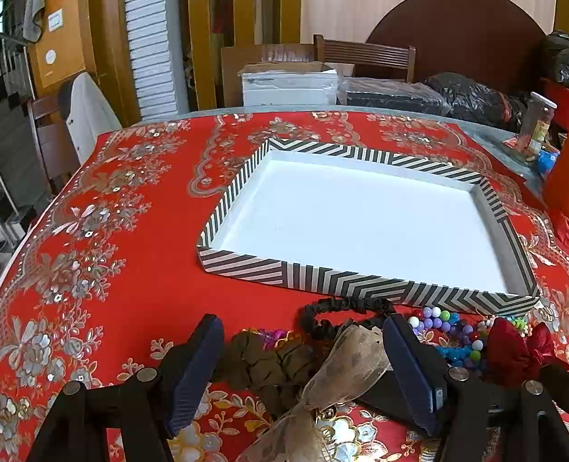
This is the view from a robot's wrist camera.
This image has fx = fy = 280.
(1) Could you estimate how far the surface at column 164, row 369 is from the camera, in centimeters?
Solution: Somewhere near 7.4cm.
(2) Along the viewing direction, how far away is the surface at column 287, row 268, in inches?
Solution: Estimated at 8.8in.
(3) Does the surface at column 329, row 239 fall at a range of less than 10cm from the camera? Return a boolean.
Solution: False
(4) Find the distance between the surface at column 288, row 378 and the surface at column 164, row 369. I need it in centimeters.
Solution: Roughly 10.4cm.
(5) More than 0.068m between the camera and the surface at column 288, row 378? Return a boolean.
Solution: True
